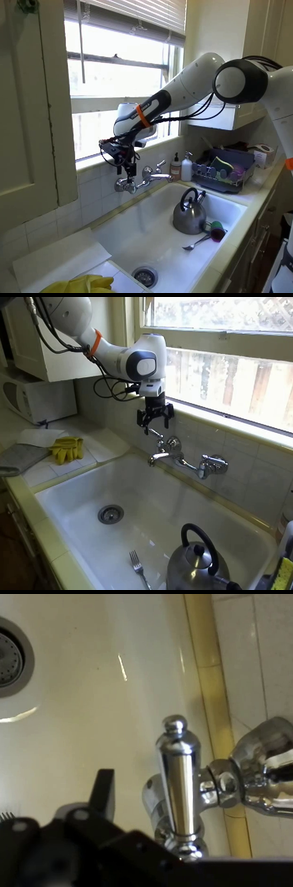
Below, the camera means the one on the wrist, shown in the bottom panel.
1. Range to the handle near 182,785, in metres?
Around 0.162 metres.
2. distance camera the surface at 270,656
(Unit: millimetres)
Around 242 millimetres.
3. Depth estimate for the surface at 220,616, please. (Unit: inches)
Around 13.4 inches.
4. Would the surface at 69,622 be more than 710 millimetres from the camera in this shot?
No.
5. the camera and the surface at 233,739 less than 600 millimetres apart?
Yes.
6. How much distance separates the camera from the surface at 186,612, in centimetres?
Around 38.2 centimetres.
